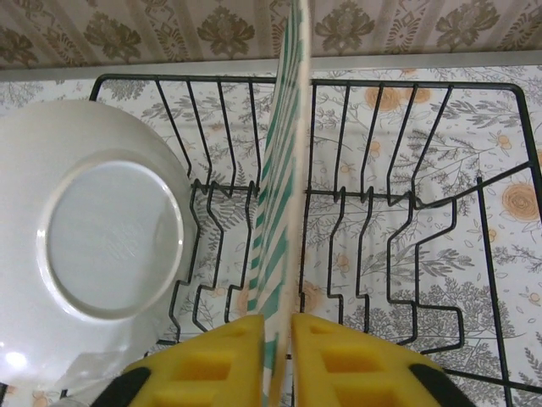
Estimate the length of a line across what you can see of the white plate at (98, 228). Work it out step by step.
Actual span ≈ 18.8 cm
Edges: (97, 103), (97, 379)
Span in pixels = 379 - 103 = 276 px
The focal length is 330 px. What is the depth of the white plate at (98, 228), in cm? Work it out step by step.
Depth = focal length · actual span / span in pixels = 330 · 18.8 / 276 = 22.5 cm
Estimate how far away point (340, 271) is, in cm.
31.7
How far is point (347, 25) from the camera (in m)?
0.387
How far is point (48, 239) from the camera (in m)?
0.188
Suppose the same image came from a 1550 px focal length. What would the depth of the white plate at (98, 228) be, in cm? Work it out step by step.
Depth = focal length · actual span / span in pixels = 1550 · 18.8 / 276 = 105.6 cm
